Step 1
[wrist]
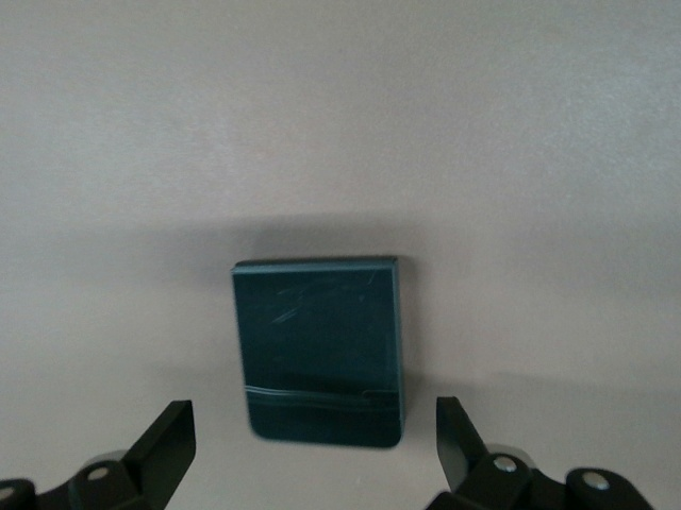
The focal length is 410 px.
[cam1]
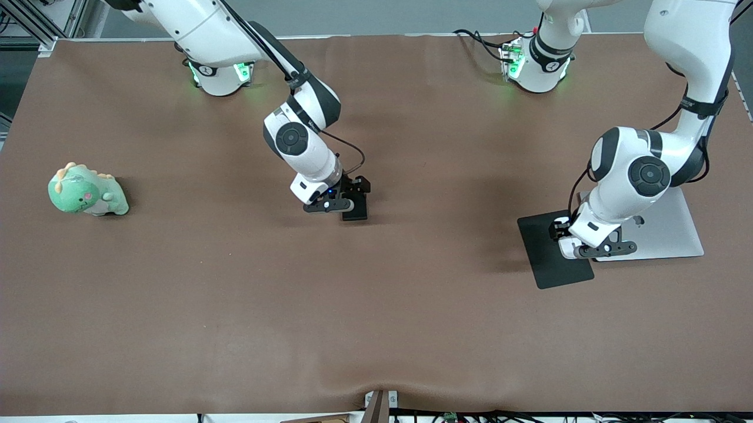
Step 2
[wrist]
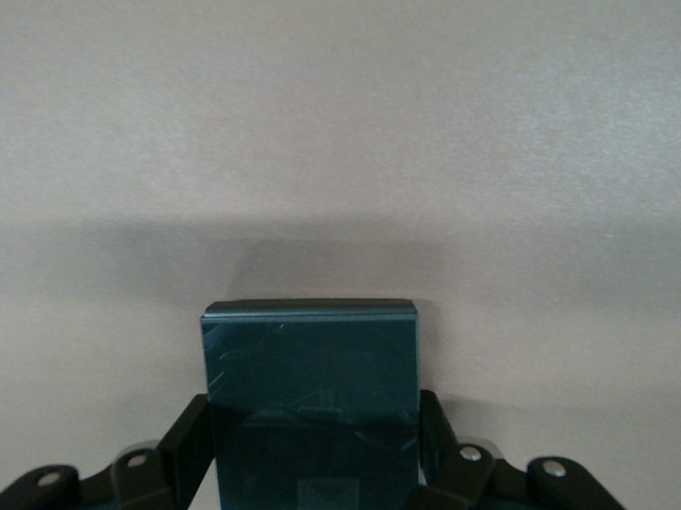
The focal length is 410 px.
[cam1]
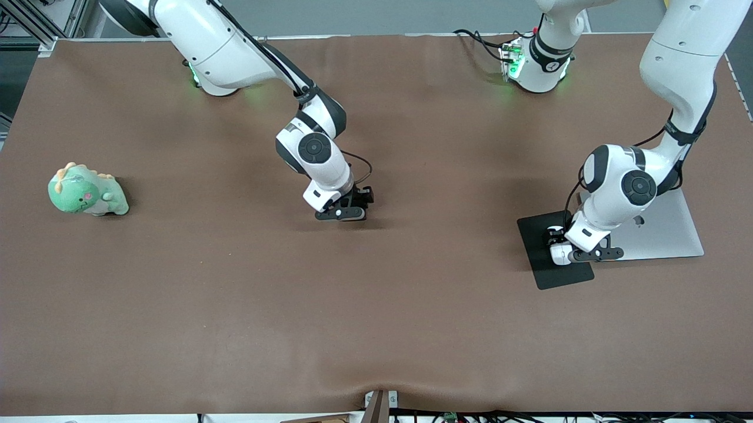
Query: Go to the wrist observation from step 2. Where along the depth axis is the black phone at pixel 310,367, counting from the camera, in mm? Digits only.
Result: 128
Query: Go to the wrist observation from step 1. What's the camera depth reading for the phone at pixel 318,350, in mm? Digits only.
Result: 169
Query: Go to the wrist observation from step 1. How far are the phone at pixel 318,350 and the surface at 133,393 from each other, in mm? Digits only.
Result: 116
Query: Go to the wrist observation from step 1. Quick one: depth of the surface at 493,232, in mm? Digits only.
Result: 164
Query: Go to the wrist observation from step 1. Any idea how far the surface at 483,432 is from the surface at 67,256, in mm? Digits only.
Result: 220
